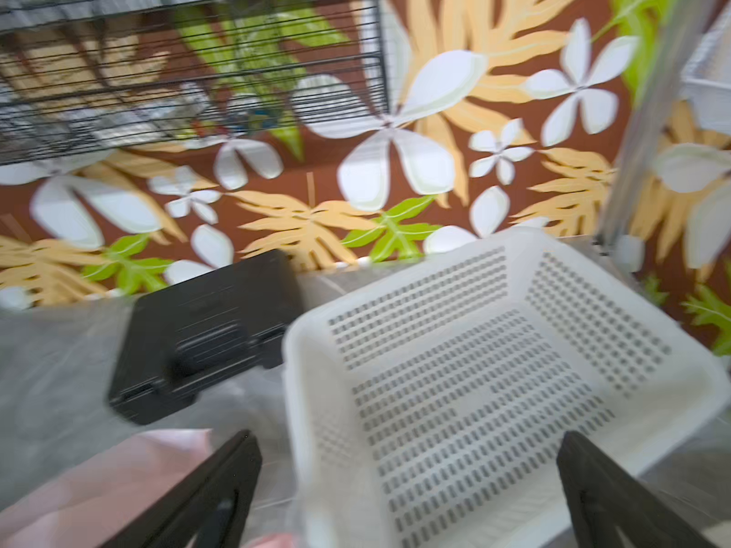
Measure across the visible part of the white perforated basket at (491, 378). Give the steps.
Actual span ≈ 35.5 cm
Edges: (298, 484), (672, 320)
Apparent span = √((672 − 298)² + (484 − 320)²) = 408 px
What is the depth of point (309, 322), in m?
0.35
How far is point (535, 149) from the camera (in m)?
0.48
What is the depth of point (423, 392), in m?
0.38
